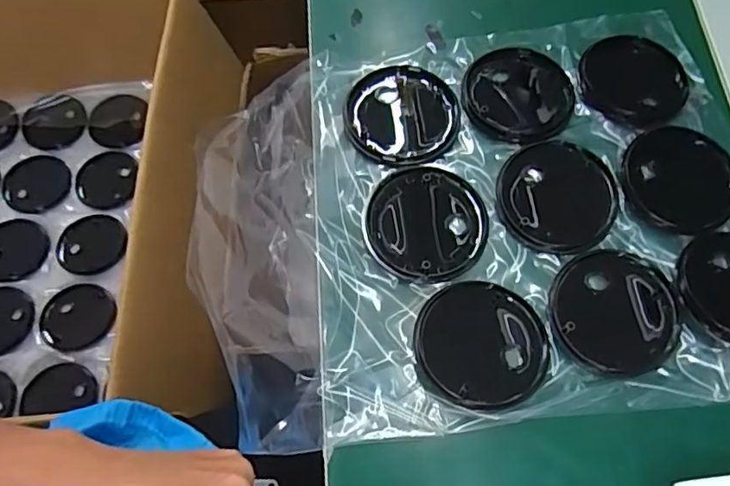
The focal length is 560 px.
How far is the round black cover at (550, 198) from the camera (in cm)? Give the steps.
Endpoints: (496, 197), (619, 198)
Actual size ≈ 8.0 cm
Apparent size = √((619 - 496)² + (198 - 197)²) = 123 px
Depth = focal length × actual size / apparent size = 560 × 8.0 / 123 = 36.4 cm
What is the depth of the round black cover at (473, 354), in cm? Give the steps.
Endpoints: (413, 346), (549, 346)
Actual size ≈ 7.8 cm
Apparent size = 549 - 413 = 136 px
Depth = focal length × actual size / apparent size = 560 × 7.8 / 136 = 32.1 cm
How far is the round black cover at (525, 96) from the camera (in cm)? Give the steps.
Endpoints: (461, 96), (575, 96)
Actual size ≈ 7.9 cm
Apparent size = 575 - 461 = 114 px
Depth = focal length × actual size / apparent size = 560 × 7.9 / 114 = 38.8 cm
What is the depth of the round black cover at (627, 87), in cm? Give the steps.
Endpoints: (579, 82), (689, 82)
Actual size ≈ 7.8 cm
Apparent size = 689 - 579 = 110 px
Depth = focal length × actual size / apparent size = 560 × 7.8 / 110 = 39.7 cm
